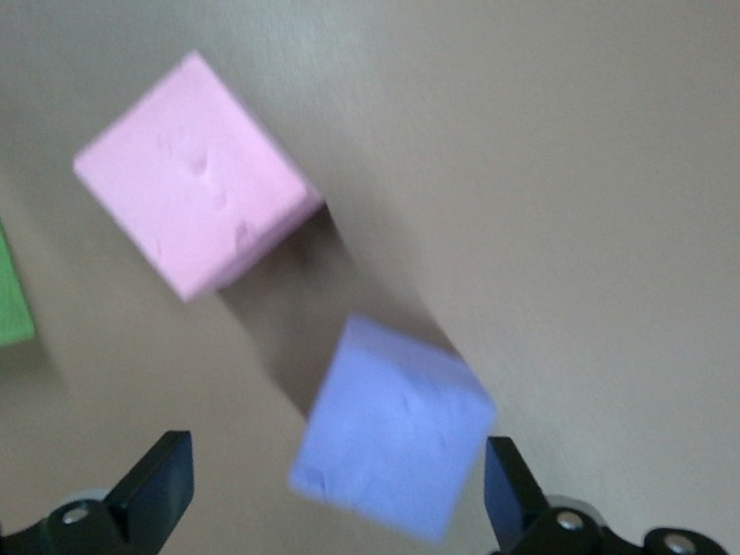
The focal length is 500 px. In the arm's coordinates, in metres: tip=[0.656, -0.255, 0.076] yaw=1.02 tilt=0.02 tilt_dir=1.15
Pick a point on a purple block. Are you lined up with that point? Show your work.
Purple block: at (402, 416)
Going straight down, the gripper lands at: (342, 434)
Error right in the picture ~ 0.023 m
Error up in the picture ~ 0.007 m
Picture right, in the arm's axes = (cos(yaw), sin(yaw)) = (cos(1.02), sin(1.02)) = (0.523, 0.852)
Picture up, in the arm's axes = (-sin(yaw), cos(yaw)) = (-0.852, 0.523)
Move = error right * picture right + error up * picture up = 0.023 * (0.523, 0.852) + 0.007 * (-0.852, 0.523) = (0.006, 0.023) m
Goal = tip + move = (0.656, -0.255) + (0.006, 0.023) = (0.662, -0.232) m
Distance to move = sqrt(0.006**2 + 0.023**2) = 0.024 m
Lined up (within 0.02 m)? 0.024 >= 0.02, so no
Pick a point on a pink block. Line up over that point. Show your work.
Pink block: at (184, 171)
Going straight down, the gripper lands at: (342, 434)
Error right in the picture ~ -0.053 m
Error up in the picture ~ 0.098 m
Picture right, in the arm's axes = (cos(yaw), sin(yaw)) = (cos(1.02), sin(1.02)) = (0.523, 0.852)
Picture up, in the arm's axes = (-sin(yaw), cos(yaw)) = (-0.852, 0.523)
Move = error right * picture right + error up * picture up = -0.053 * (0.523, 0.852) + 0.098 * (-0.852, 0.523) = (-0.111, 0.006) m
Goal = tip + move = (0.656, -0.255) + (-0.111, 0.006) = (0.545, -0.249) m
Distance to move = sqrt((-0.111)**2 + 0.006**2) = 0.111 m
Lined up to begin with (within 0.02 m)? 0.111 >= 0.02, so no
